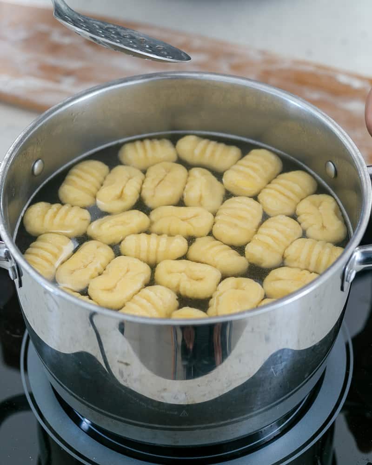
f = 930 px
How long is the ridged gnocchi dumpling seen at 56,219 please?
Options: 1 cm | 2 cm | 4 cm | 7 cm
4 cm
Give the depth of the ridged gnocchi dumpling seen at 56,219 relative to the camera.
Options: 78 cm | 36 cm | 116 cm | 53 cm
53 cm
